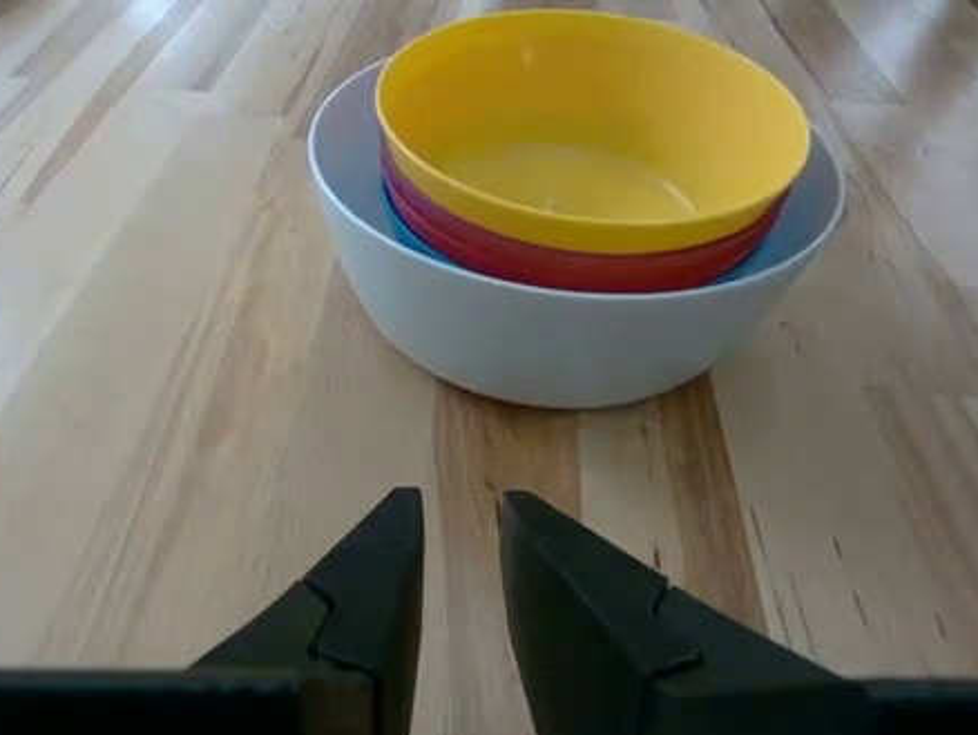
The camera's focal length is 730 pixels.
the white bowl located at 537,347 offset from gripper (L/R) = Right 2.5 centimeters.
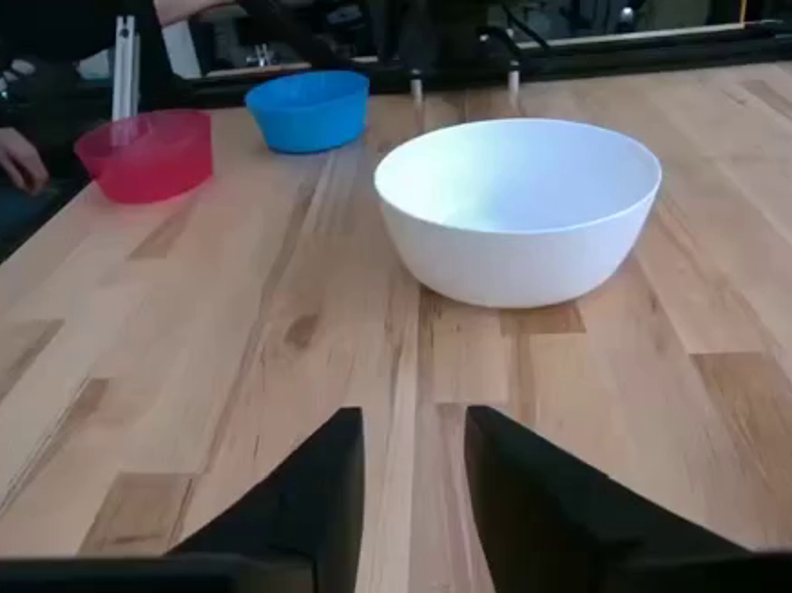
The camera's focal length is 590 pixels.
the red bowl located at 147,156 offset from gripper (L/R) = Left 19.0 centimeters.
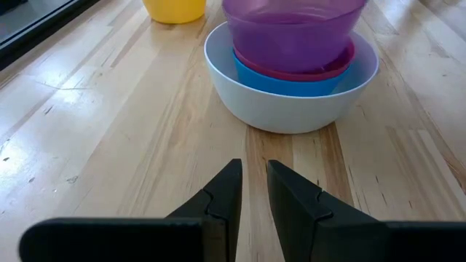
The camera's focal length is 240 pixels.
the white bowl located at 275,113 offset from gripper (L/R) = Right 2.2 centimeters.
